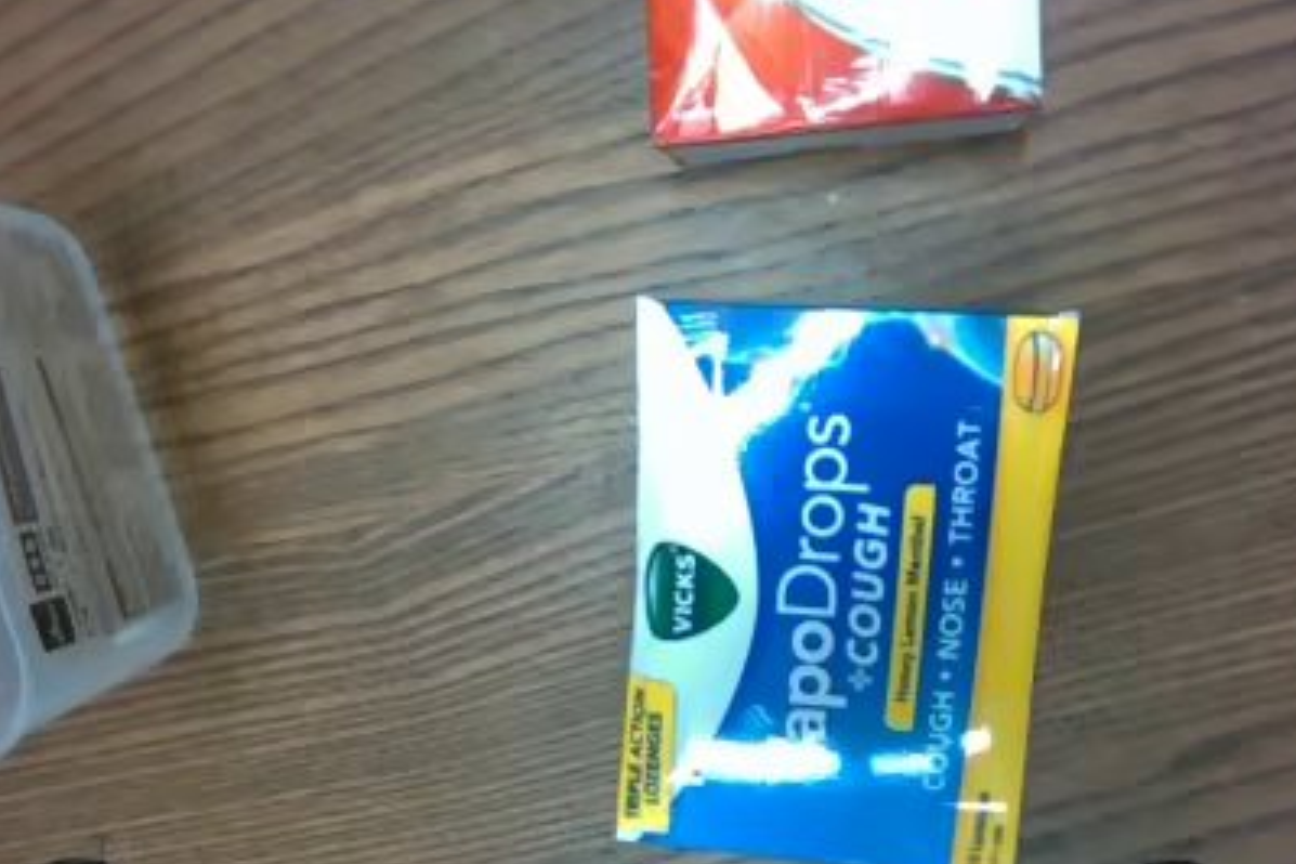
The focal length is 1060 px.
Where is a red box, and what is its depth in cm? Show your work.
Location: (823, 50)
Edge pixels: (651, 58), (1041, 58)
Span in pixels = 1041 - 651 = 390 px
Physical span ~ 6.9 cm
Depth = focal length * physical span / span in pixels = 1060 * 6.9 / 390 = 18.8 cm
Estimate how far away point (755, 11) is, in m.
0.192
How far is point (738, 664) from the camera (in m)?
0.208
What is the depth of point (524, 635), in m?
0.250
